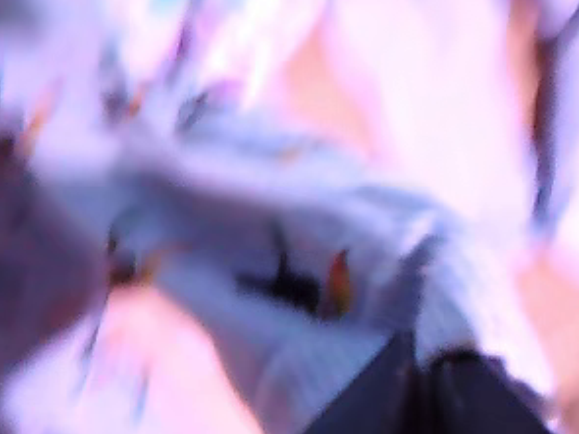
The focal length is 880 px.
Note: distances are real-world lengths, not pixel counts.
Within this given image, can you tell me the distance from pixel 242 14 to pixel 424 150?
3.57 inches

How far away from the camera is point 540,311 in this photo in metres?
0.372

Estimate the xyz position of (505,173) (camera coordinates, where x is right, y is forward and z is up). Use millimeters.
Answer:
(91, 367, 18)

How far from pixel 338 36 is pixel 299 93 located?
29 mm

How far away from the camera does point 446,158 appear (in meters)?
0.359

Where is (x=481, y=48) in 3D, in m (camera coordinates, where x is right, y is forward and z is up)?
(0.081, 0.365, 0.071)

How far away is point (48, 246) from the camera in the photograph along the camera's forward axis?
11.78 inches

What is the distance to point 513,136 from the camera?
1.209ft

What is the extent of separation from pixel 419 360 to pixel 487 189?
255mm

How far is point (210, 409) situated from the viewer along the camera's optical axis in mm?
317

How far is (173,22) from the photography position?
327 millimetres

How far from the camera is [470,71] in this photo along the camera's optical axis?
1.191 feet

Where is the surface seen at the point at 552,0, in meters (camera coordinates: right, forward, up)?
(0.113, 0.371, 0.094)

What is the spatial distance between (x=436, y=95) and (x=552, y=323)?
11.0 centimetres

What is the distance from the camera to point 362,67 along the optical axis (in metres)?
0.351

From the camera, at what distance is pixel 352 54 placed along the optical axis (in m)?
0.350
